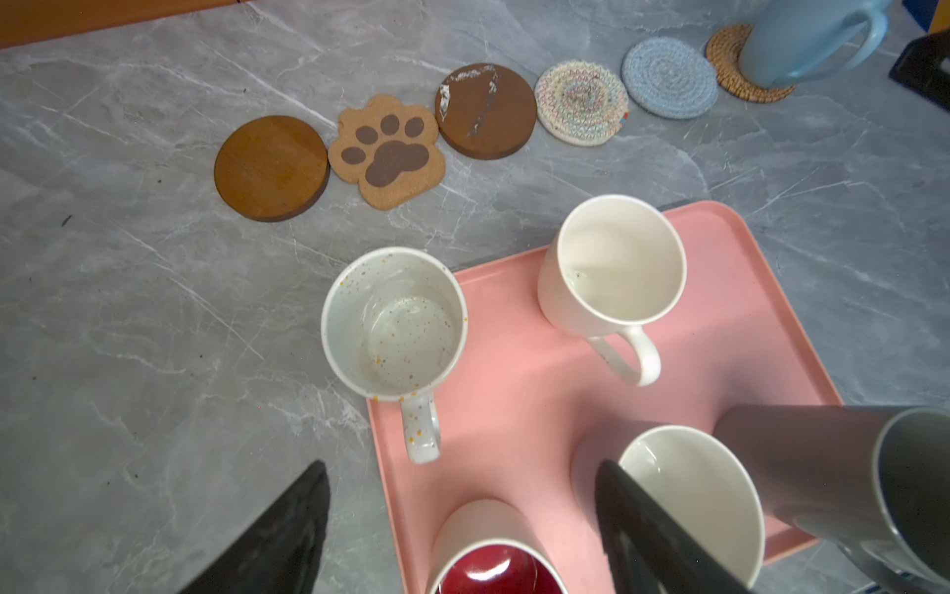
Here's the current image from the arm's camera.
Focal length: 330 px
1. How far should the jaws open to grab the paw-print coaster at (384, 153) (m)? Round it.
0.11 metres
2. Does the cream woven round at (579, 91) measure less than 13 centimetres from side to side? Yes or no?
yes
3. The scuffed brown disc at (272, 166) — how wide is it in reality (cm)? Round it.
11 centimetres
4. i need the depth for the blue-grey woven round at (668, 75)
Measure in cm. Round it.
38 centimetres
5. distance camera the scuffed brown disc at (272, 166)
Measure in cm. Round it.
33 centimetres
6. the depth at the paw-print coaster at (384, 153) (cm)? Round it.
34 centimetres
